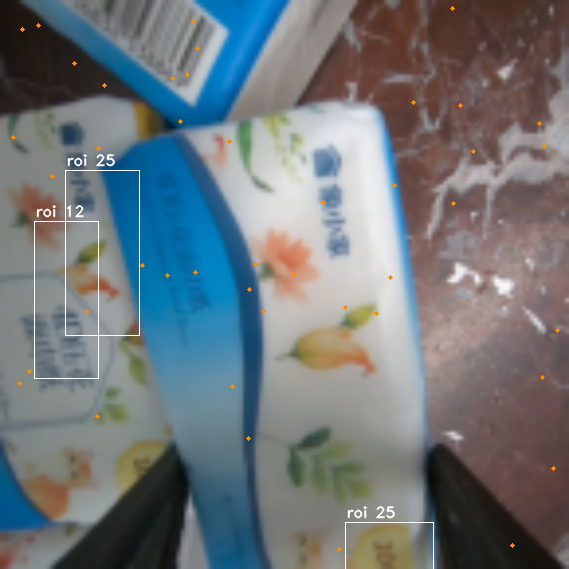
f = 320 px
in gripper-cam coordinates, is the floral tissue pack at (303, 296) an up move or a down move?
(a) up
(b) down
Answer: a
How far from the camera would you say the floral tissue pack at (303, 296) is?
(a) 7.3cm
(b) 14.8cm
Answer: a
